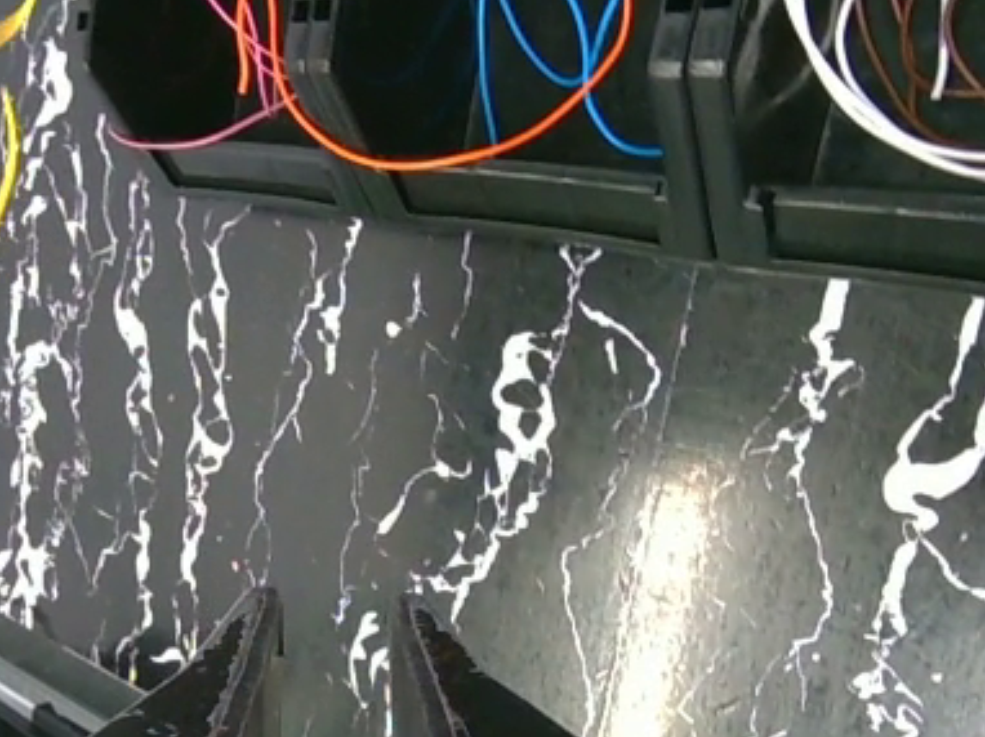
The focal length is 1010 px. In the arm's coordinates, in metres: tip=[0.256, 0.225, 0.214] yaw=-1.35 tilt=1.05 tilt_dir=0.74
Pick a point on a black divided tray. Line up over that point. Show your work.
Black divided tray: at (803, 189)
Going straight down, the gripper lands at: (778, 539)
Offset right in the picture ≈ 0.021 m
Offset up in the picture ≈ 0.091 m
Picture right, in the arm's axes = (cos(yaw), sin(yaw)) = (cos(-1.35), sin(-1.35)) = (0.219, -0.976)
Picture up, in the arm's axes = (-sin(yaw), cos(yaw)) = (0.976, 0.219)
Move = offset right * picture right + offset up * picture up = 0.021 * (0.219, -0.976) + 0.091 * (0.976, 0.219) = (0.093, -0.001) m
Target = tip + move = (0.256, 0.225) + (0.093, -0.001) = (0.349, 0.224) m
Length of the move = sqrt(0.093^2 + (-0.001)^2) = 0.093 m
Lined up to begin with (within 0.02 m)? 0.093 >= 0.02, so no
